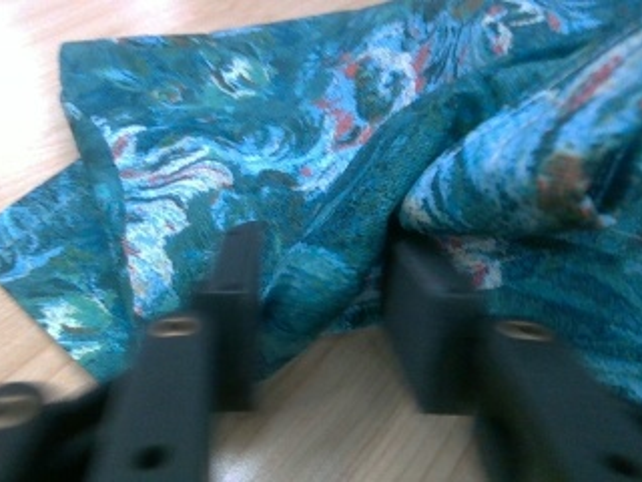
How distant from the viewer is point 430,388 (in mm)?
82

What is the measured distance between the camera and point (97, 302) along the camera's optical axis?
0.502 ft

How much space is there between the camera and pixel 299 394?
13.8cm

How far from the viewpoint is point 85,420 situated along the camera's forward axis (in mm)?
63

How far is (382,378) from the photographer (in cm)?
14.3

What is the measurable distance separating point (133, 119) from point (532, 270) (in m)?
0.170

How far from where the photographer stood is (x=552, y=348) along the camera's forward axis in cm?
7.0

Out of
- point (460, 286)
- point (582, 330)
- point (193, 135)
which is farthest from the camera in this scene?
point (193, 135)

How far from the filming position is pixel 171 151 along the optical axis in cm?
17.9

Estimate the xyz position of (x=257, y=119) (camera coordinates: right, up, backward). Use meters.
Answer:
(-0.030, 0.057, -0.202)

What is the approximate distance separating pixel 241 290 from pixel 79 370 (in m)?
0.094

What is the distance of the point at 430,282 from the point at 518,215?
0.018m

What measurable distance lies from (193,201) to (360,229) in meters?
0.091

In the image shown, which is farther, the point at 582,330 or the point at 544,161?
the point at 582,330

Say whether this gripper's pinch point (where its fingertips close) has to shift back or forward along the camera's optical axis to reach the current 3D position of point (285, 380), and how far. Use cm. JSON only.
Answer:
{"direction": "forward", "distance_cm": 2.7}

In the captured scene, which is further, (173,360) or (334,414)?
(334,414)

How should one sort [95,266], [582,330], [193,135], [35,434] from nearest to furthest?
1. [35,434]
2. [582,330]
3. [95,266]
4. [193,135]

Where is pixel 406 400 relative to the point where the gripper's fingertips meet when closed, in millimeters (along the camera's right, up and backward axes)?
(27, -43, -25)

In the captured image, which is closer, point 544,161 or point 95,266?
point 544,161

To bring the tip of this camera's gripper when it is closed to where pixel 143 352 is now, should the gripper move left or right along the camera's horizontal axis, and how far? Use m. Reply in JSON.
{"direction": "left", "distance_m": 0.027}

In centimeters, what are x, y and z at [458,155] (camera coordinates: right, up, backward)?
(2.5, 1.6, -8.4)

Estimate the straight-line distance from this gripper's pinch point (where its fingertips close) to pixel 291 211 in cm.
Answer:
5.8

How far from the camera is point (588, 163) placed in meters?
0.064

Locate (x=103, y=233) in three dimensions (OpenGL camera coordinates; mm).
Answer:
(-89, 3, -171)

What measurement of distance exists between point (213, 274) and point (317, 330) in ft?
0.092

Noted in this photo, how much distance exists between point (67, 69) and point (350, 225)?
18.6 centimetres

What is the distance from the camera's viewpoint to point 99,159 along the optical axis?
175 millimetres
